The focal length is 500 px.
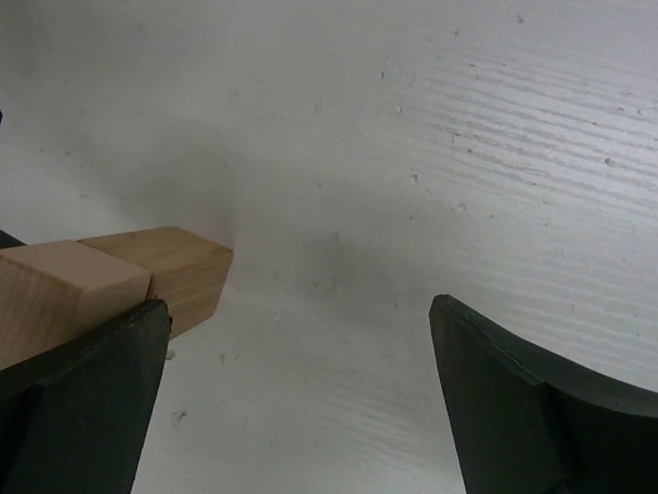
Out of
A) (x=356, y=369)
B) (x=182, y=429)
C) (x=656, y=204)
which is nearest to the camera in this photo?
(x=656, y=204)

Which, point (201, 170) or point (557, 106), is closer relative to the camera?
point (557, 106)

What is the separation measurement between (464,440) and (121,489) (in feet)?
0.263

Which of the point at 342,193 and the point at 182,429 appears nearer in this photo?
the point at 342,193

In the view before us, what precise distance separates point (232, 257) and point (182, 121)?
59 millimetres

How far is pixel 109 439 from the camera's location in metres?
0.105

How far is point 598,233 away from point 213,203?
0.143 m

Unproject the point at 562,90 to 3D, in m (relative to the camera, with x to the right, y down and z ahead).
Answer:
(0.079, -0.053, 0.169)

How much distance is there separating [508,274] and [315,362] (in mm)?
81

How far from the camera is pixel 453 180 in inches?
7.10

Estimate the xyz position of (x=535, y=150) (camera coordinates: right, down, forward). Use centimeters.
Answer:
(7.1, -3.3, 17.3)

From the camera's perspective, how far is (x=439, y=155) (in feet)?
0.592

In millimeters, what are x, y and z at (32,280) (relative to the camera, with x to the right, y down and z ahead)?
(-72, 8, 118)

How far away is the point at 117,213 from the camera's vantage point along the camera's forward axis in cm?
21.1

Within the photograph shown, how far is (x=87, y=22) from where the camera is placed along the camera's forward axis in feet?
0.670

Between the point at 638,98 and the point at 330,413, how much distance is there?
158mm

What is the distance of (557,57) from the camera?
6.64 inches

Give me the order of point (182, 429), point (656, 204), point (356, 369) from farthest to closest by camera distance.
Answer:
point (182, 429)
point (356, 369)
point (656, 204)

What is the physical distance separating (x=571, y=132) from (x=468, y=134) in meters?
0.034

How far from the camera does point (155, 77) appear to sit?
201mm

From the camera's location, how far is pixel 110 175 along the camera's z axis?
21.0 cm

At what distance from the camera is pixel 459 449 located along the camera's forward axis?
12.2 centimetres
